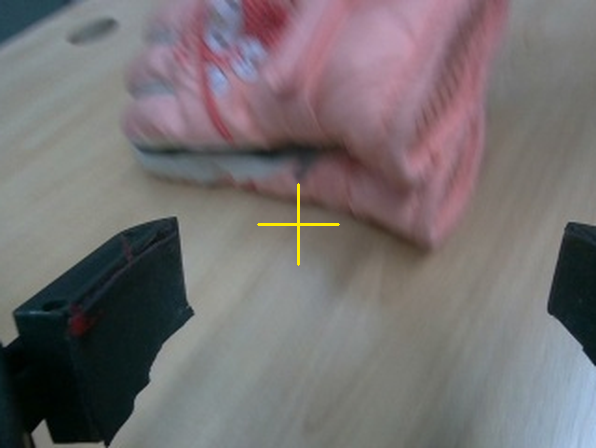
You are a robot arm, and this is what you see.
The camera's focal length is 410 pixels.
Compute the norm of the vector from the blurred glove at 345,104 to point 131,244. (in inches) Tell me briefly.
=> About 4.0 inches apart.
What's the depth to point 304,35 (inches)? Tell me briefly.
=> 6.4 inches.
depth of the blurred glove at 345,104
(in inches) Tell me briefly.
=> Approximately 6.0 inches.
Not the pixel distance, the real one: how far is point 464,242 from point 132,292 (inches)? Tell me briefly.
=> They're about 5.9 inches apart.
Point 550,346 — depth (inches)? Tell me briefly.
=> 5.7 inches, roughly.
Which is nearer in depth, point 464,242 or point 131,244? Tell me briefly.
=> That would be point 131,244.
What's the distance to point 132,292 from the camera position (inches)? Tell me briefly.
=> The depth is 3.0 inches.
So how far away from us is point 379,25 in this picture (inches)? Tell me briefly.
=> 5.9 inches from the camera.
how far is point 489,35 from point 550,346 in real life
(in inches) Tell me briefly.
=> That's roughly 5.1 inches.
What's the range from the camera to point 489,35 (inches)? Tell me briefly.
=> Maybe 6.5 inches.
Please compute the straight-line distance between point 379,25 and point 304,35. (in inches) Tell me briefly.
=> Roughly 1.2 inches.
